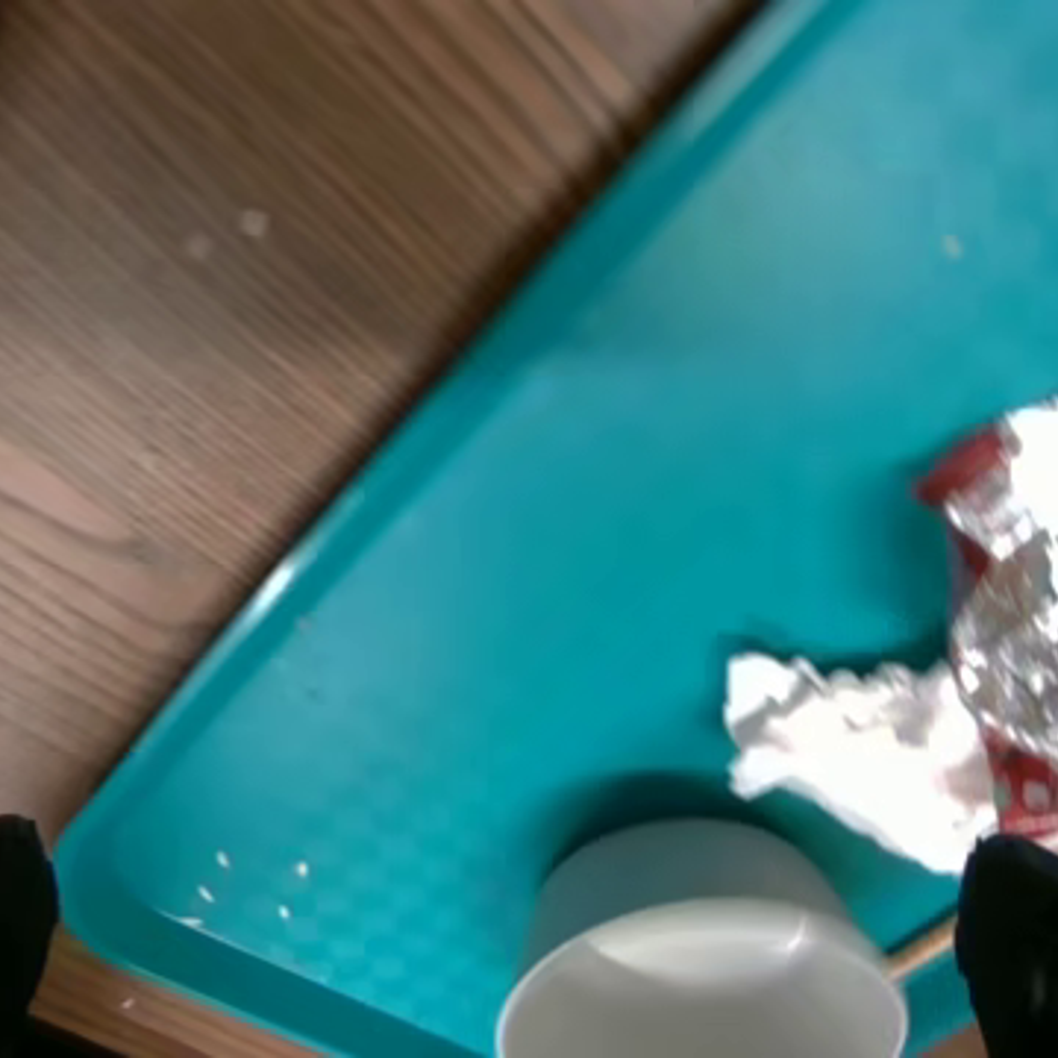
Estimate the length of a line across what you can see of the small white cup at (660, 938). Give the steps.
Actual size ≈ 9.6 cm
Endpoints: (533, 938), (865, 938)
Apparent size = 865 - 533 = 332 px
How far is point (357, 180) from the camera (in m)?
0.205
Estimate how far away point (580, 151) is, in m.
0.203
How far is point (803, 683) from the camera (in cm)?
26.5
